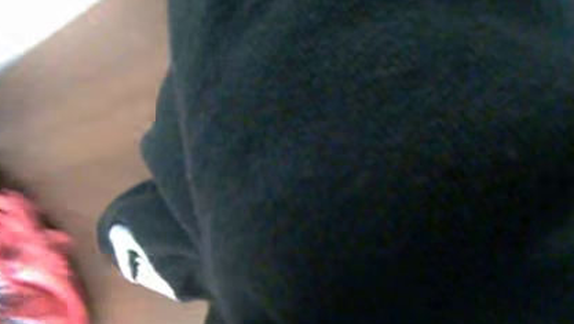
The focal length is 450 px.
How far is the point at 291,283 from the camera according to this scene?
6.9 centimetres

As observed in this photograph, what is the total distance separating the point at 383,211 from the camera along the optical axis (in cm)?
6.7

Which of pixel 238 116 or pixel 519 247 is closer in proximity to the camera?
pixel 519 247

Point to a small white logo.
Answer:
[136,262]

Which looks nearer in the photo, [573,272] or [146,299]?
[573,272]

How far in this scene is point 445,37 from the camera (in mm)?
75

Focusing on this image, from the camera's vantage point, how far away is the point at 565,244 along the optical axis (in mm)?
62

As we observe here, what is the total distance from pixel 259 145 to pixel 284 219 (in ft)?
0.051

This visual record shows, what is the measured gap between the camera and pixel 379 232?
2.63 inches

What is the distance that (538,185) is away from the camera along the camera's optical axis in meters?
0.063

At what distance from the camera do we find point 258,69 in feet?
0.280

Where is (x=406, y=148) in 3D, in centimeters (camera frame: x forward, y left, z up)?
(6.8, -1.9, 0.2)

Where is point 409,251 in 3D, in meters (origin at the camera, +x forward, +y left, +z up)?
(0.065, -0.018, -0.013)

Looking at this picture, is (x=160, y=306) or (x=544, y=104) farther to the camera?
(x=160, y=306)

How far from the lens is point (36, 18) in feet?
1.544

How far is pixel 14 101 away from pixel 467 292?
625 mm

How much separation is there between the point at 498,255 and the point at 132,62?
0.417 meters

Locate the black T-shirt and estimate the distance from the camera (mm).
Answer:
[442,149], 67 mm
